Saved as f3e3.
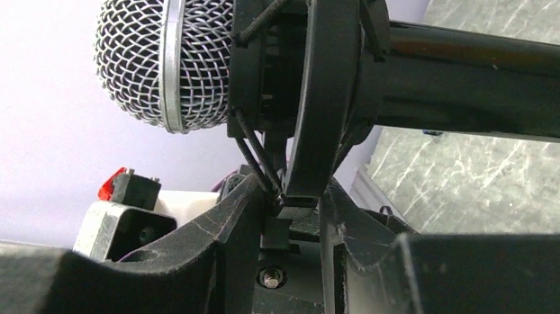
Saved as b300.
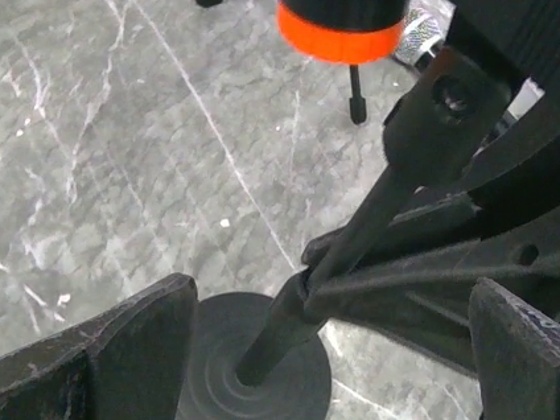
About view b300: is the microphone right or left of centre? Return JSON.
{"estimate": "right"}

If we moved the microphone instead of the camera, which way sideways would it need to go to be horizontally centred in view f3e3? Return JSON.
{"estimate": "right"}

